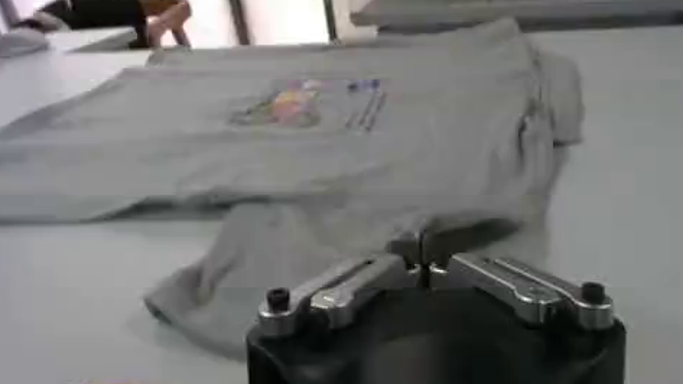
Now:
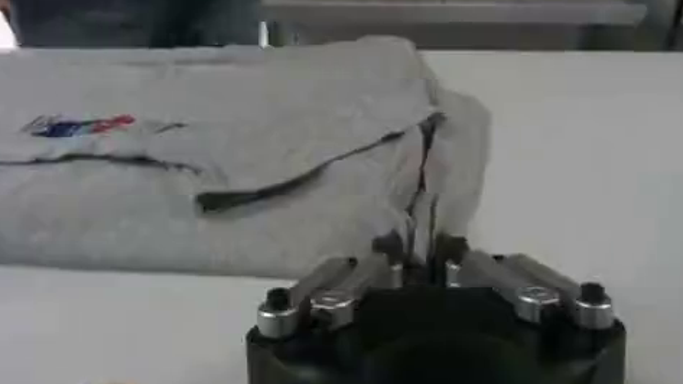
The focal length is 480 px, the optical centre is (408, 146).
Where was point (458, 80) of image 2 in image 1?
[564, 50]
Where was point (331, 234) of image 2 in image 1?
[496, 127]
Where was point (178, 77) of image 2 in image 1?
[356, 57]
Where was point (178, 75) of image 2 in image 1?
[356, 56]
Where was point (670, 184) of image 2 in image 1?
out of view
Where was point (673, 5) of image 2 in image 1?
out of view
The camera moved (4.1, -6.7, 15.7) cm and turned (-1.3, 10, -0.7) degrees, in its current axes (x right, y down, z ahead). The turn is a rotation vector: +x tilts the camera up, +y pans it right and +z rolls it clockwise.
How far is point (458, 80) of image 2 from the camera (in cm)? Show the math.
In image 1: (564, 50)
Lens distortion: small
Without the rotation = (564, 50) rotated by (1.3, -10, 0.7) degrees = (477, 44)
Disparity in y = 44 - 80 = -36 px
Pixels from centre = 44 - 146 = -102 px
Depth = (focal length × move down - pixels from centre × move ahead) / disparity = (480 × (-6.7) - (-102) × 15.7) / (-36) = (-3216 - (-1601.4)) / (-36) = -1614.6 / (-36) = 44.8 cm
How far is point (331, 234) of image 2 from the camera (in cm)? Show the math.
In image 1: (496, 127)
Lens distortion: small
Without the rotation = (496, 127) rotated by (1.3, -10, 0.7) degrees = (412, 117)
Disparity in y = 117 - 234 = -117 px
Pixels from centre = 117 - 146 = -29 px
Depth = (focal length × move down - pixels from centre × move ahead) / disparity = (480 × (-6.7) - (-29) × 15.7) / (-117) = (-3216 - (-455.3)) / (-117) = -2760.7 / (-117) = 23.6 cm
